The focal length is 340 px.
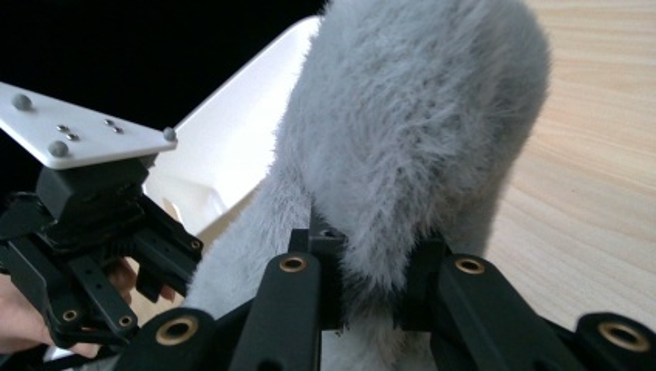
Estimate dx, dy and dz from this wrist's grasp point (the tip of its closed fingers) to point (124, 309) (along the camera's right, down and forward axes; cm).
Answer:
(-11.0, 5.5, 5.3)

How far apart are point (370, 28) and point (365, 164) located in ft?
0.103

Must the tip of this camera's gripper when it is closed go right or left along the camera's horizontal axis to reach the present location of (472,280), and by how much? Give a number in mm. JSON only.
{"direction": "right", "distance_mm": 20}

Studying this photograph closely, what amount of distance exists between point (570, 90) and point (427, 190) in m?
0.296

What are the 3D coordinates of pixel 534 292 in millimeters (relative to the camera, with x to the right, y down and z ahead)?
(132, 69, 212)

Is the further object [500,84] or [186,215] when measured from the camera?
[186,215]

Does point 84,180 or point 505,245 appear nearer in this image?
point 84,180

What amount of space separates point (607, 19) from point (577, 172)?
0.596ft

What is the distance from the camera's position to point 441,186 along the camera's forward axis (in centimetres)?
7.6

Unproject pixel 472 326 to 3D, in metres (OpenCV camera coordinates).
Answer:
(0.024, 0.023, 0.055)

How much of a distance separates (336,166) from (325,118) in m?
0.013

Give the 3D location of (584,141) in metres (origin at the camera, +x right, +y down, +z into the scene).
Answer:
(0.197, -0.034, 0.256)

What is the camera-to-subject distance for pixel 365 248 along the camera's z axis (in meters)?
0.079

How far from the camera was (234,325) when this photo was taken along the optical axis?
0.066 metres

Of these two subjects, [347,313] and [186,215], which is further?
[186,215]

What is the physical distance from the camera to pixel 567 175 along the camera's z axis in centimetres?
24.7

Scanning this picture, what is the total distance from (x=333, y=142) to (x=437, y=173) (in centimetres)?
2.6

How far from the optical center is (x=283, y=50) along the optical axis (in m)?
0.431

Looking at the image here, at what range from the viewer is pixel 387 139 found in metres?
0.075

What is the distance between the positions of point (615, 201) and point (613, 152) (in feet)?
0.141

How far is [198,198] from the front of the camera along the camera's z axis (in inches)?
17.26

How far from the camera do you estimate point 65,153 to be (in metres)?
0.159

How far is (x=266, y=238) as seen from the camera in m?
0.126

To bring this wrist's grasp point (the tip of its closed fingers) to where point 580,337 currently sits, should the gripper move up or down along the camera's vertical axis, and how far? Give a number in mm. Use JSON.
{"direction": "down", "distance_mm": 19}

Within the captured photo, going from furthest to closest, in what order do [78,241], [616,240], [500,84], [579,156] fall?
[579,156] → [616,240] → [78,241] → [500,84]

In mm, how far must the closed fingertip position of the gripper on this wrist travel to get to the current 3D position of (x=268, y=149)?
371

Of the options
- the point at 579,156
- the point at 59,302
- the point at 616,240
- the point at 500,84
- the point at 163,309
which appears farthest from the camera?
the point at 163,309
